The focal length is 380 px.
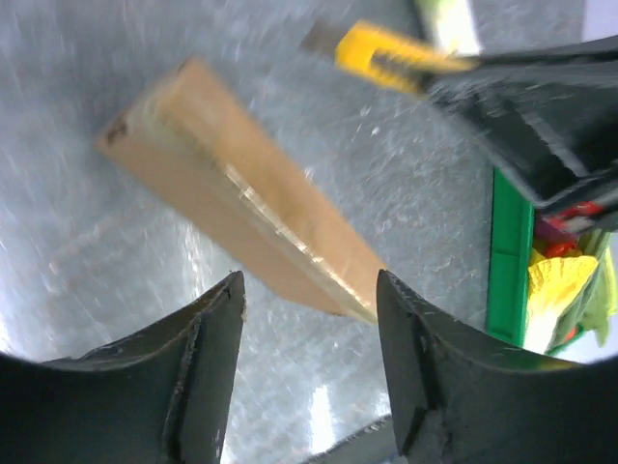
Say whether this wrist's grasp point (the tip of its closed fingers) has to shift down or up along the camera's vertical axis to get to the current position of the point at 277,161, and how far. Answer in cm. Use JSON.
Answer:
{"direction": "up", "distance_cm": 5.5}

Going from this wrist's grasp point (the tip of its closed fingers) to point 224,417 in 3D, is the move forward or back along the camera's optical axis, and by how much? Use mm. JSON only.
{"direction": "back", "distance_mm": 36}

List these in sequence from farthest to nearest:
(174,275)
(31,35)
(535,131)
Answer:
(174,275), (31,35), (535,131)

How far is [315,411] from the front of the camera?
1.340ft

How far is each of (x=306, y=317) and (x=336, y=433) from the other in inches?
6.11

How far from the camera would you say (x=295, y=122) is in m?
0.346

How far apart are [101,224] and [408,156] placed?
32.1 cm

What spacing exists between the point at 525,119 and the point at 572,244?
1.375 feet

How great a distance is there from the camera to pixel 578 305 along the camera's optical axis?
0.536 m

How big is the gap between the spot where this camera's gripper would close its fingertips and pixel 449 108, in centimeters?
10.6

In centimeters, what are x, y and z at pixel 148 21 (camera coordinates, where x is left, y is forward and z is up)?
(11.8, 26.6, 15.0)

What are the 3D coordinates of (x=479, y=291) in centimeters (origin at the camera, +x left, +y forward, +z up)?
(-24.6, 56.5, -8.8)

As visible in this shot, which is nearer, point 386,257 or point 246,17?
point 246,17

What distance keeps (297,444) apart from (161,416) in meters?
0.388

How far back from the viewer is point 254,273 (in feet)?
1.099

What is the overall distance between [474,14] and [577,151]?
1.311 feet

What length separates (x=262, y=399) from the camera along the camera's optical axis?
36.6 cm

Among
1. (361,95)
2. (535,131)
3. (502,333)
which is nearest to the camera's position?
(535,131)

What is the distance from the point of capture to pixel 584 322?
620 millimetres

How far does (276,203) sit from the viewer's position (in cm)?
19.2

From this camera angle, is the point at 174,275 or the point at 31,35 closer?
the point at 31,35

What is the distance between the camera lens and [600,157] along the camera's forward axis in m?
0.161

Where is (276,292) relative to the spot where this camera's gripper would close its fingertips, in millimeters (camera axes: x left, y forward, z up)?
(33, 204, -36)

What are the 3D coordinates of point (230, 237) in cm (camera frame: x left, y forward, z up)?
(6.2, 27.5, -0.3)

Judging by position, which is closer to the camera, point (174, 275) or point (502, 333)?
point (174, 275)

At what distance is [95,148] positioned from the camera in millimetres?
258

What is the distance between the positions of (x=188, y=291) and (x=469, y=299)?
41.3 cm
